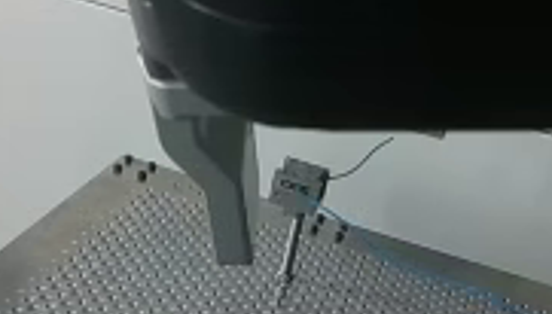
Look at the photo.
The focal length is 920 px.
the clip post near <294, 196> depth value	87.2 cm
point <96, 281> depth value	88.5 cm
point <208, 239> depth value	100.2 cm
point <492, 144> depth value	147.2 cm
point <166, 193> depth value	107.7 cm
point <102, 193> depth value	104.8 cm
